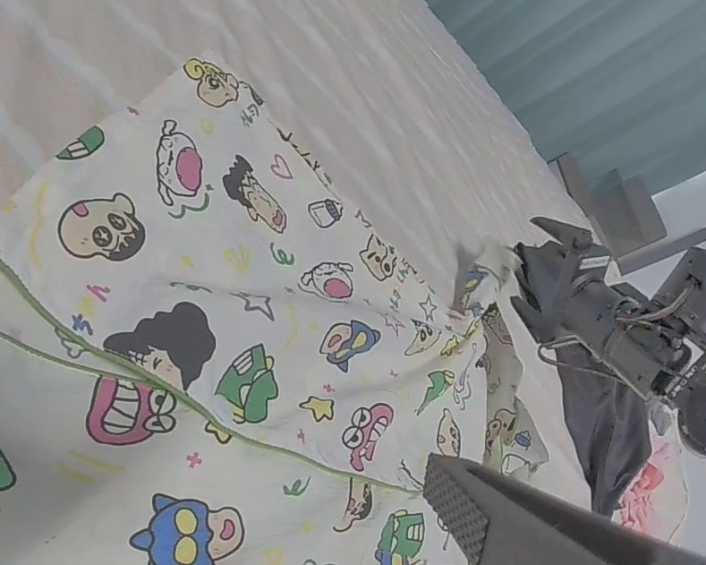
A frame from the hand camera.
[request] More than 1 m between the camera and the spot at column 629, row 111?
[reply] Yes.
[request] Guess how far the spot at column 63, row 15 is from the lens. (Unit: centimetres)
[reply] Maybe 23.2 cm.
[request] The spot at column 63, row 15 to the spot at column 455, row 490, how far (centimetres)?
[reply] Around 32.8 cm.
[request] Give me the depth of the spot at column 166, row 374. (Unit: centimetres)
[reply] Roughly 21.3 cm from the viewpoint.
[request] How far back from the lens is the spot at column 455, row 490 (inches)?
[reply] It's about 3.7 in away.
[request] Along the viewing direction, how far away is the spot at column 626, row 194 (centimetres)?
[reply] I'd estimate 194.9 cm.
